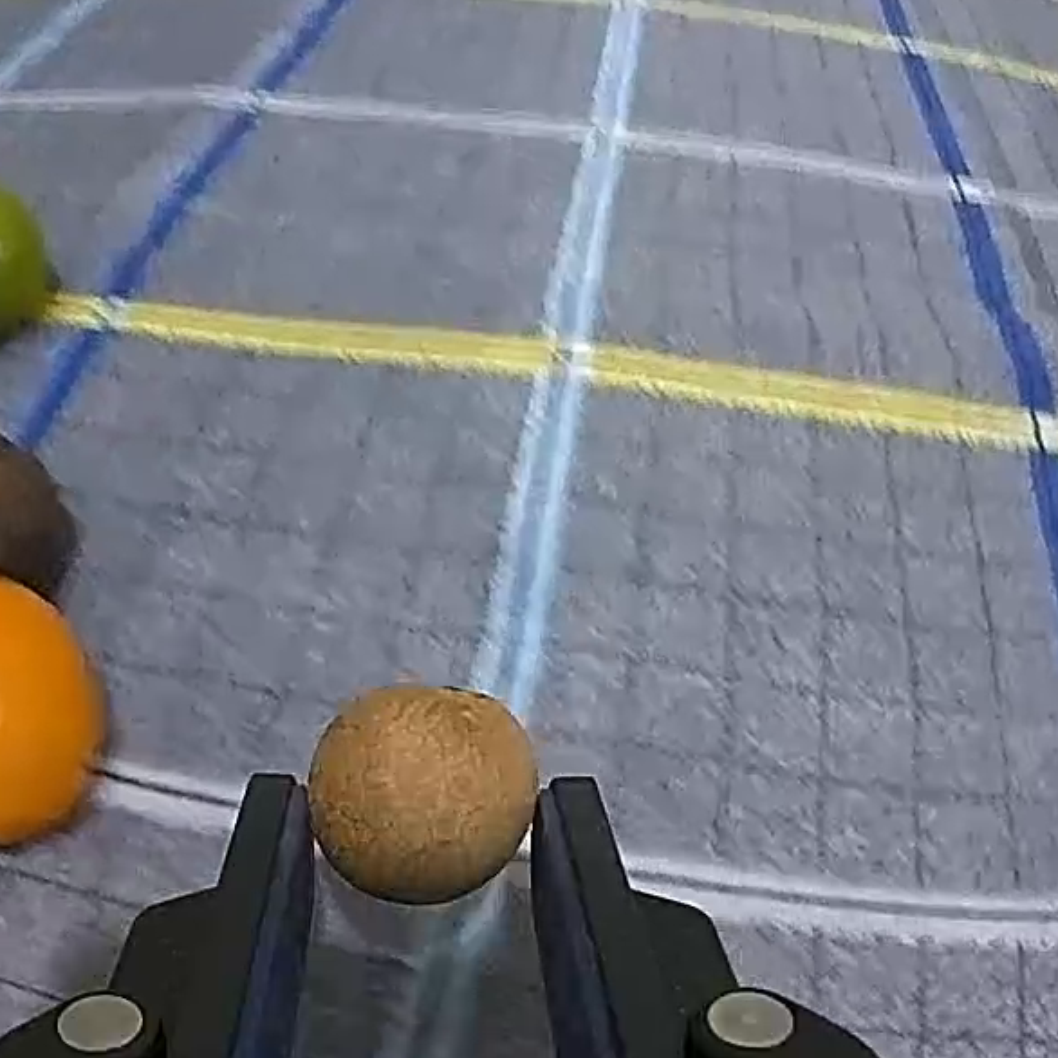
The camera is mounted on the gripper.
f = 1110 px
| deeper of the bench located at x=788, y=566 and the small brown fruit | bench |
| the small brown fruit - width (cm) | 2.4 |
